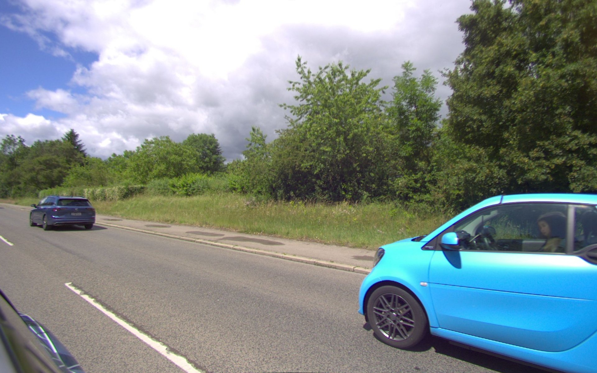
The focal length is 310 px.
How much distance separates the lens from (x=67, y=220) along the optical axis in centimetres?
1177

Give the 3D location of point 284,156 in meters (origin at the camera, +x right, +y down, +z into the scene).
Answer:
(-0.51, -1.45, 16.16)

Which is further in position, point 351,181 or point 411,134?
point 351,181

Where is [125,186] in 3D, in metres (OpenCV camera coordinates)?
(-17.28, 0.15, 31.90)

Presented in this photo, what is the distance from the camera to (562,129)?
789 cm

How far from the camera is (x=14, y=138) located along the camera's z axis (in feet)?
231

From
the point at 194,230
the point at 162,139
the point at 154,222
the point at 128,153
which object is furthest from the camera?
the point at 128,153

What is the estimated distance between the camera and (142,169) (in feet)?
123

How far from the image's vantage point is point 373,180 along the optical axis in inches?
555

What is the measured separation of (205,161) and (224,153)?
7200 millimetres

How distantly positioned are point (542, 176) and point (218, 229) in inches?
427

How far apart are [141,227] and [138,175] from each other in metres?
27.4

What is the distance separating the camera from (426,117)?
1223cm

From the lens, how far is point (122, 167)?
158ft

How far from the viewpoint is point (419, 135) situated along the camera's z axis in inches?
471

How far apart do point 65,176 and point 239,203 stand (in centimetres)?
5215

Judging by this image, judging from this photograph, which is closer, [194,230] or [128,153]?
[194,230]

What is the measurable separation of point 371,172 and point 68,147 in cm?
6527

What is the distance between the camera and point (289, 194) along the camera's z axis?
697 inches

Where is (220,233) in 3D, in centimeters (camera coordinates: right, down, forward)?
(-284, 181, 1203)

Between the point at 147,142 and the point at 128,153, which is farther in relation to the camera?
the point at 128,153

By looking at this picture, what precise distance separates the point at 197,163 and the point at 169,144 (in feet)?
15.9

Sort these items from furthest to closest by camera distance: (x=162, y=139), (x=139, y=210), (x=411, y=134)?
(x=162, y=139), (x=139, y=210), (x=411, y=134)
